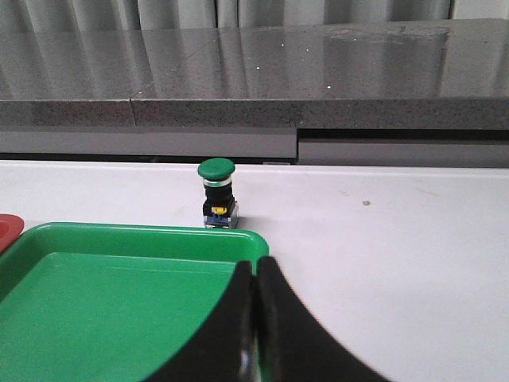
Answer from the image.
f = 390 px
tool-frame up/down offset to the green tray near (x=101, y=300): Down 0.148 metres.
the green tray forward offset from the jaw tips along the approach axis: 0.189 metres.
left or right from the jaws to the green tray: Left.
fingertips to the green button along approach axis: 0.270 metres.
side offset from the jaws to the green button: Left 0.040 metres.
